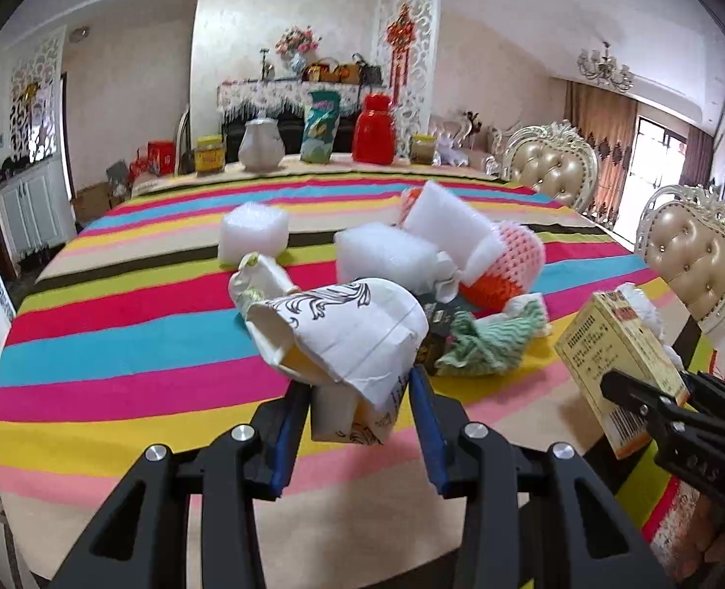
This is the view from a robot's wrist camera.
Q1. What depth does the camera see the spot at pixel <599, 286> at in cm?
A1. 36.6

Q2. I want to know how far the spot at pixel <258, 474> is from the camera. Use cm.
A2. 6.1

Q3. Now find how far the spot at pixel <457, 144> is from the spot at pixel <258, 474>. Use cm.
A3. 385.8

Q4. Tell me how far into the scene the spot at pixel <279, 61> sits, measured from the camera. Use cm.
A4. 204.4

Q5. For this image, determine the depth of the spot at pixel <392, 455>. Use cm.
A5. 15.5

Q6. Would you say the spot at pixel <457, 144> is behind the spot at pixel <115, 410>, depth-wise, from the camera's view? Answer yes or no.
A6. Yes.

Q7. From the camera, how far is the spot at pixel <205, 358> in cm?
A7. 20.1

